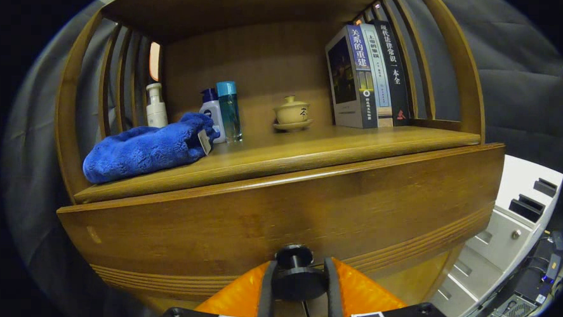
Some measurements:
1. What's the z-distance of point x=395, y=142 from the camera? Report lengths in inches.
7.2 in
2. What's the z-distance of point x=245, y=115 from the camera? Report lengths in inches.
21.1 in
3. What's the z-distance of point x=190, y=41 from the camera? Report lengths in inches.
18.9 in
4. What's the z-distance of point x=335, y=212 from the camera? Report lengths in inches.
5.6 in
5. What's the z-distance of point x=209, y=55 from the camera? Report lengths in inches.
19.5 in
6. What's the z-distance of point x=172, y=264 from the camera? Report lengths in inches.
5.4 in
